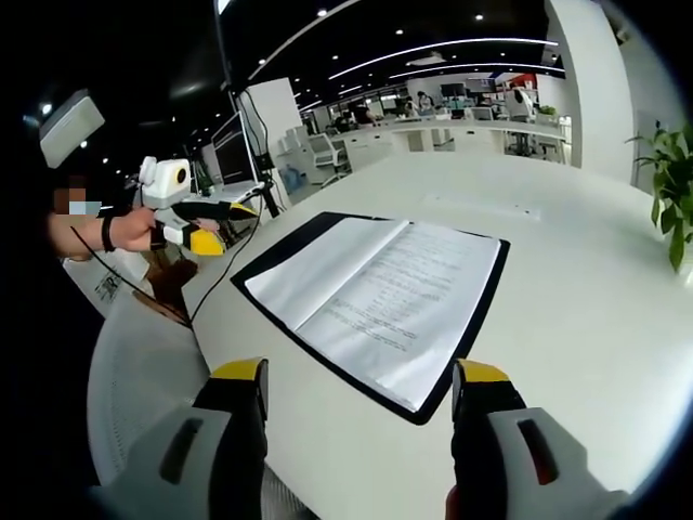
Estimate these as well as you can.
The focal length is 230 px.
What is the distance between the camera and the folder located at 379,293? Answer: 30.6cm.
What is the distance between the camera and point 227,124? Answer: 54.6cm.
What is the distance between the camera and point 466,223? Answer: 40.6cm.
What is the distance between the camera and point 277,289? Answer: 38.2cm.
What is the distance between the camera and point 488,316? Answer: 23.3cm.
What is the distance between the camera and point 282,389? Answer: 22.8cm.
Give me the depth of point 407,158. Answer: 96.3cm.
